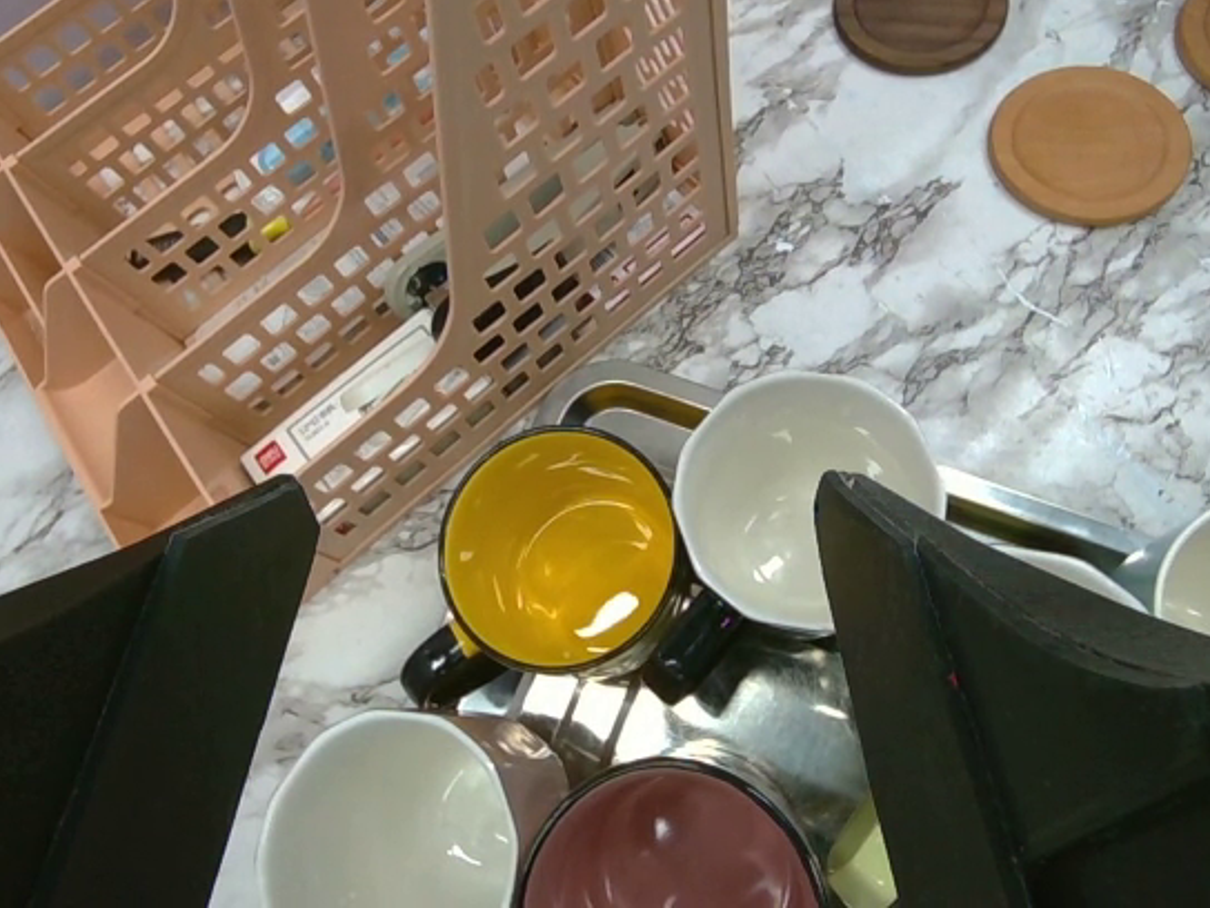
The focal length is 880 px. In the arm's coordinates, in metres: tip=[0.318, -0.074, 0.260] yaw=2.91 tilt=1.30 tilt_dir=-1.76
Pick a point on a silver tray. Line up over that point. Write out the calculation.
Silver tray: at (770, 713)
Spot straight below the gripper: (661, 630)
Offset right in the picture ≈ 0.034 m
Offset up in the picture ≈ -0.021 m
Picture right, in the arm's axes = (cos(yaw), sin(yaw)) = (cos(2.91), sin(2.91)) = (-0.973, 0.230)
Picture up, in the arm's axes = (-sin(yaw), cos(yaw)) = (-0.230, -0.973)
Move = offset right × picture right + offset up × picture up = 0.034 × (-0.973, 0.230) + (-0.021) × (-0.230, -0.973) = (-0.028, 0.028) m
New position = tip + move = (0.318, -0.074) + (-0.028, 0.028) = (0.290, -0.046) m
Distance to move = √((-0.028)² + 0.028²) = 0.040 m
Lined up already (within 0.02 m)? 0.040 ≥ 0.02, so no
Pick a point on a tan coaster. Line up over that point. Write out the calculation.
Tan coaster: at (1093, 150)
Spot straight below the gripper: (661, 630)
Offset right in the picture ≈ 0.209 m
Offset up in the picture ≈ 0.229 m
Picture right, in the arm's axes = (cos(yaw), sin(yaw)) = (cos(2.91), sin(2.91)) = (-0.973, 0.230)
Picture up, in the arm's axes = (-sin(yaw), cos(yaw)) = (-0.230, -0.973)
Move = offset right × picture right + offset up × picture up = 0.209 × (-0.973, 0.230) + 0.229 × (-0.230, -0.973) = (-0.256, -0.175) m
New position = tip + move = (0.318, -0.074) + (-0.256, -0.175) = (0.062, -0.249) m
Distance to move = √((-0.256)² + (-0.175)²) = 0.310 m
Lined up already (within 0.02 m)? 0.310 ≥ 0.02, so no
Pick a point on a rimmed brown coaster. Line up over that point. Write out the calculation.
Rimmed brown coaster: at (919, 7)
Spot straight below the gripper: (661, 630)
Offset right in the picture ≈ 0.143 m
Offset up in the picture ≈ 0.331 m
Picture right, in the arm's axes = (cos(yaw), sin(yaw)) = (cos(2.91), sin(2.91)) = (-0.973, 0.230)
Picture up, in the arm's axes = (-sin(yaw), cos(yaw)) = (-0.230, -0.973)
Move = offset right × picture right + offset up × picture up = 0.143 × (-0.973, 0.230) + 0.331 × (-0.230, -0.973) = (-0.215, -0.289) m
New position = tip + move = (0.318, -0.074) + (-0.215, -0.289) = (0.103, -0.363) m
Distance to move = √((-0.215)² + (-0.289)²) = 0.360 m
Lined up already (within 0.02 m)? 0.360 ≥ 0.02, so no
